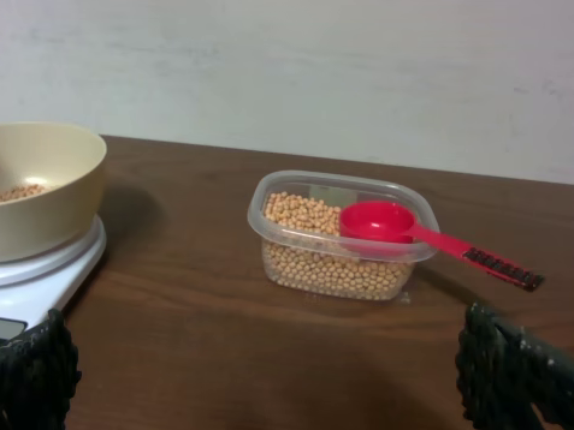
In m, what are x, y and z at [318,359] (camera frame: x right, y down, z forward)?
(0.023, 0.108, 0.293)

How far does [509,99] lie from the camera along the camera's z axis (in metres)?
0.574

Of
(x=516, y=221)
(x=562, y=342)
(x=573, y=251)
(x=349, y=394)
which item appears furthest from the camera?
(x=516, y=221)

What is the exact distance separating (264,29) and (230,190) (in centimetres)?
22.9

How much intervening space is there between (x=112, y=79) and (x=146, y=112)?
0.067 metres

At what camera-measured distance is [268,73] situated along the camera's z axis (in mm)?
561

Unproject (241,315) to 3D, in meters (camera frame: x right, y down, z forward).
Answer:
(-0.038, 0.083, 0.323)

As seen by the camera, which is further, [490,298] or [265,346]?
[490,298]

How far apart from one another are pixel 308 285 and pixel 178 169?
0.287 metres

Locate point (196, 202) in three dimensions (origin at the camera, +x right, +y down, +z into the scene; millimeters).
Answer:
(-111, -15, 471)

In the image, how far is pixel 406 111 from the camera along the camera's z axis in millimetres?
585

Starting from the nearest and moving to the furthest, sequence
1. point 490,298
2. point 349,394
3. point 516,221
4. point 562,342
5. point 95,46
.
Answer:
point 349,394, point 562,342, point 490,298, point 516,221, point 95,46

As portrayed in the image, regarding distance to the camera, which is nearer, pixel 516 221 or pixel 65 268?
pixel 65 268

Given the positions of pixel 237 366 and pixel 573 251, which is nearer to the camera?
pixel 237 366

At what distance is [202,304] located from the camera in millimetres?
329

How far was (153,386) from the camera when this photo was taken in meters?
0.261

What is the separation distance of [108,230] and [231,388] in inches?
9.17

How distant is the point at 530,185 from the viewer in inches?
23.32

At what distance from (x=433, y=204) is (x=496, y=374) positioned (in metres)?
0.469

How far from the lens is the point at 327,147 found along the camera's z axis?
61.6cm

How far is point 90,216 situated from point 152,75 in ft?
1.060

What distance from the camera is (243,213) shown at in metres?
0.457

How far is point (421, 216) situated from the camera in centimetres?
35.5
